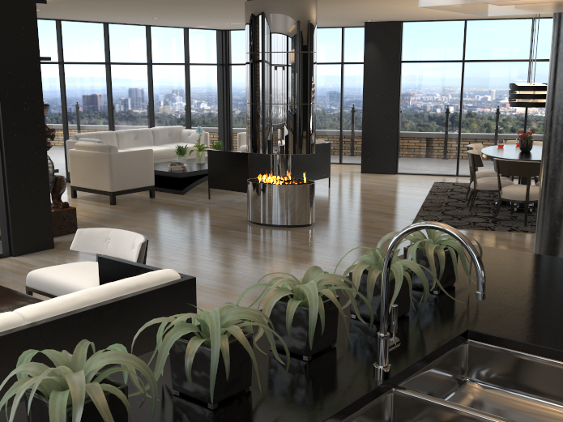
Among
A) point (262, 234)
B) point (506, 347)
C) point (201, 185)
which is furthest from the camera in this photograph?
point (201, 185)

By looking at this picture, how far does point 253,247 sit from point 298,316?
19.1ft

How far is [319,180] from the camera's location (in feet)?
41.6

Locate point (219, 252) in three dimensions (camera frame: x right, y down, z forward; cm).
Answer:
(-65, 44, 753)

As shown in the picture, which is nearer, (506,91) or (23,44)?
(23,44)

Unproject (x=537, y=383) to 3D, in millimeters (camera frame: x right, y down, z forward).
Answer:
(745, 503, 2078)

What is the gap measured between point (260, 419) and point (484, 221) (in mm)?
7860

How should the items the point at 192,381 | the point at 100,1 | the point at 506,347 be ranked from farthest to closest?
the point at 100,1 → the point at 506,347 → the point at 192,381

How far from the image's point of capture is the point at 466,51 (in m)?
12.7

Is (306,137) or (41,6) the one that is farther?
(41,6)

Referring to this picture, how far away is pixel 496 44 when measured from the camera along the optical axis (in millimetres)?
12540

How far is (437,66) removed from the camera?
1289 centimetres

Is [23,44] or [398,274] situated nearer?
[398,274]

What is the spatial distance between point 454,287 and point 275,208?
6140mm

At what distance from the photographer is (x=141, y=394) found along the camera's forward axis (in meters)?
1.73

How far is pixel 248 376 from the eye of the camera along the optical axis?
175cm

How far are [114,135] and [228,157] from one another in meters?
3.31

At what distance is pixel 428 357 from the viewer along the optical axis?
1.99 meters

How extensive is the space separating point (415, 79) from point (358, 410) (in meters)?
11.9

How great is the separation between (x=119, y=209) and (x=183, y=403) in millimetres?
8523

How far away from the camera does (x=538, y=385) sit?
2.08m

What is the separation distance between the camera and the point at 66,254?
743cm

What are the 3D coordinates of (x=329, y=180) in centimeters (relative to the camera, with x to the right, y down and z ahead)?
(78, -50, 1177)
